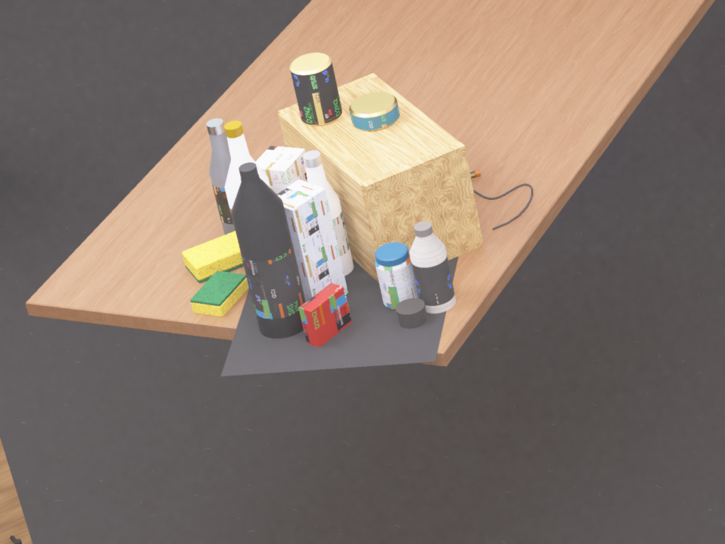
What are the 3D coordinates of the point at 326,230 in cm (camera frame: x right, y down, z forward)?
(-6.0, -7.0, 486.6)

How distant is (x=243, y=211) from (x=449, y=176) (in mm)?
383

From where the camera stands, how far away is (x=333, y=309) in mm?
4821

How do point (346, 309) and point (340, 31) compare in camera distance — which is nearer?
point (346, 309)

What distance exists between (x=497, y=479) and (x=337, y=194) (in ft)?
3.50

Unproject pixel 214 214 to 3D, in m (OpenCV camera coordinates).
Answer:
(-0.270, -0.104, 5.258)

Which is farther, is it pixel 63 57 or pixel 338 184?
pixel 63 57

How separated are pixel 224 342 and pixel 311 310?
1698 mm

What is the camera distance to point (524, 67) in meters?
5.52

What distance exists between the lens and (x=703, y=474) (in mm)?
5723

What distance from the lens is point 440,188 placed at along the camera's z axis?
16.099ft

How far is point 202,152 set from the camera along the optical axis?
5466mm

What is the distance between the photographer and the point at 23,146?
24.388 ft

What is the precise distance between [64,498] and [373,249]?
141.1 cm

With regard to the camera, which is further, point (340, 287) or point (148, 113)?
point (148, 113)

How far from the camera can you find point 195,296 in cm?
497.5

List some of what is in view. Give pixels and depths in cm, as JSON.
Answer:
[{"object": "cylinder", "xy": [411, 313], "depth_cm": 480.2}, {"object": "box", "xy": [313, 237], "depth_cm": 484.7}]

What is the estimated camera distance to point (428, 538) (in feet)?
18.74
